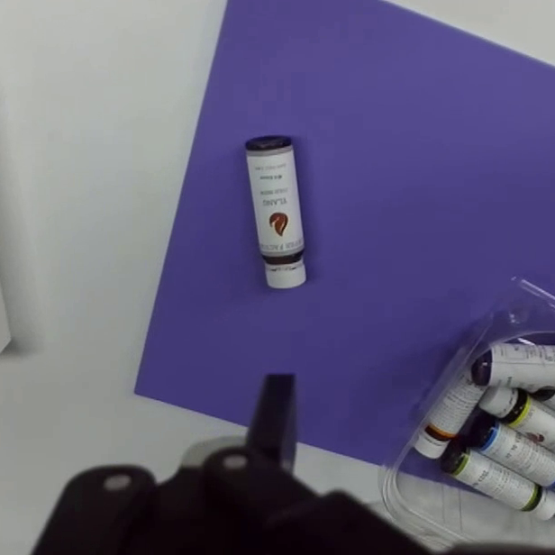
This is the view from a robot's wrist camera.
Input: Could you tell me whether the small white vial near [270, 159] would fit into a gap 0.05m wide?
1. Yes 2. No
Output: 1
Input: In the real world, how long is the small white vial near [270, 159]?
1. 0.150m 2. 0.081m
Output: 2
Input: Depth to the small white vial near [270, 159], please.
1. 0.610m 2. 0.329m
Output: 2
